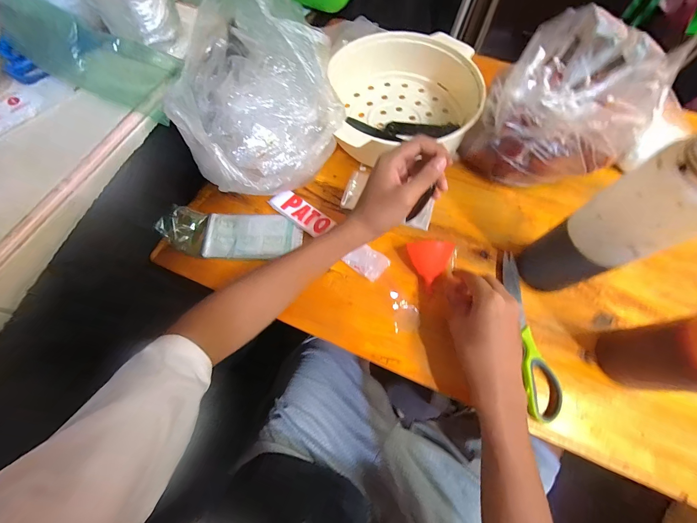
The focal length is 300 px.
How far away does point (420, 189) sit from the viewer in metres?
0.31

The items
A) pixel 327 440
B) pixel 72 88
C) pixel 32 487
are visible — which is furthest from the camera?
pixel 327 440

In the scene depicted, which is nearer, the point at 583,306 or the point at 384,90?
the point at 583,306

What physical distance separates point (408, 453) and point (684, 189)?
47.9cm

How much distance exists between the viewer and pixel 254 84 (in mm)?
358

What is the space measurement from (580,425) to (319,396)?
1.184 feet

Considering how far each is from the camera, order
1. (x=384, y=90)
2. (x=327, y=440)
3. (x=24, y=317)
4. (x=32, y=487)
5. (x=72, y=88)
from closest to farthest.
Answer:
(x=32, y=487), (x=24, y=317), (x=72, y=88), (x=327, y=440), (x=384, y=90)

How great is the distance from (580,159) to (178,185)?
0.55 meters

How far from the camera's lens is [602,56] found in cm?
34.8

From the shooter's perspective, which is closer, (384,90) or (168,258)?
(168,258)

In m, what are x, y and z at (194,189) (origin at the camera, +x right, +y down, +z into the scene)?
(-0.228, -0.107, 0.437)

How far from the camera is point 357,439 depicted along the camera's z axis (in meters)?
0.48

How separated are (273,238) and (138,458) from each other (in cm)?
26.6

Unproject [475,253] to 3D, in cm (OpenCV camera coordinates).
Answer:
(17.6, -1.2, 41.1)

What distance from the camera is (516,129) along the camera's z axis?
14.89 inches

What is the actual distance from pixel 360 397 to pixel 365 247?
0.961 ft

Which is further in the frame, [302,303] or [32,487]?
[302,303]

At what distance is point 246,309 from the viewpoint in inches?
13.14

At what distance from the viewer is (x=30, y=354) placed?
0.30 m

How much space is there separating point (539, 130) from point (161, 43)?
1.535ft

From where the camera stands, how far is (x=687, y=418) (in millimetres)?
335

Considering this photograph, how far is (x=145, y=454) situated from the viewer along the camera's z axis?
23.8 centimetres

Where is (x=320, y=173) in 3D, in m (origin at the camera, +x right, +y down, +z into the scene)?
(-0.043, -0.135, 0.456)
